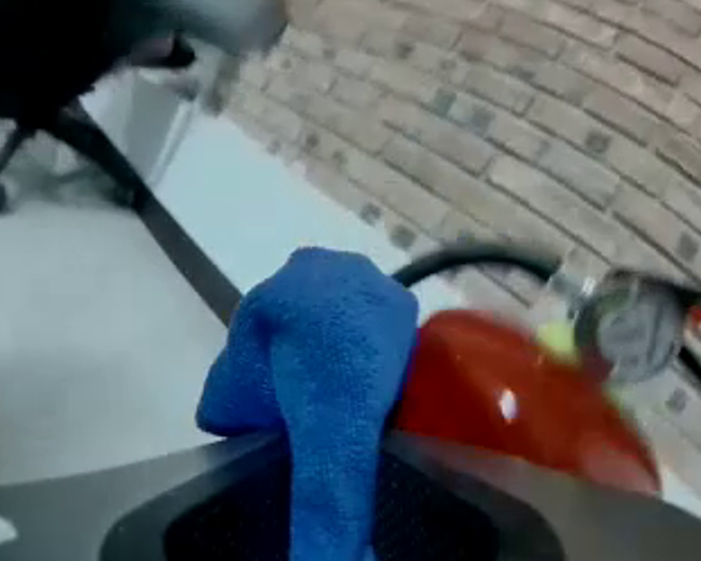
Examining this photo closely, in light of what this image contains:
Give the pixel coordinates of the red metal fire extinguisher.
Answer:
(521, 392)

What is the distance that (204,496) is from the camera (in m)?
0.064

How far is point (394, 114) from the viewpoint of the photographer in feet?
1.832

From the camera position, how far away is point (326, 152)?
621mm

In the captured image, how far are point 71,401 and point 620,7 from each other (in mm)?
982

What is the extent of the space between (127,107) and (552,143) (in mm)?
1143

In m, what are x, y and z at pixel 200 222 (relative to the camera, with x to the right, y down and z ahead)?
(-0.337, -0.128, 0.724)

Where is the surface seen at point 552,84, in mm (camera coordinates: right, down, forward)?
(314, -298, 439)

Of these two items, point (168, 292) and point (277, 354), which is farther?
point (168, 292)

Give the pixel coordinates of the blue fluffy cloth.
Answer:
(308, 387)

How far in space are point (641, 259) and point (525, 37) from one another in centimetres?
38.8

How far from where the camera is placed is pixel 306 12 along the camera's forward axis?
63.5cm

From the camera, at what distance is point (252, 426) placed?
103 millimetres

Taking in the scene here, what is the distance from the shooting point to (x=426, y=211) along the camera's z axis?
1.777 ft

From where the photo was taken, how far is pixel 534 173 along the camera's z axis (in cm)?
46.3

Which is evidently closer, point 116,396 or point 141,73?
point 116,396

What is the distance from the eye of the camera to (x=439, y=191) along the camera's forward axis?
1.740 ft

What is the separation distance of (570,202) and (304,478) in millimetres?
511
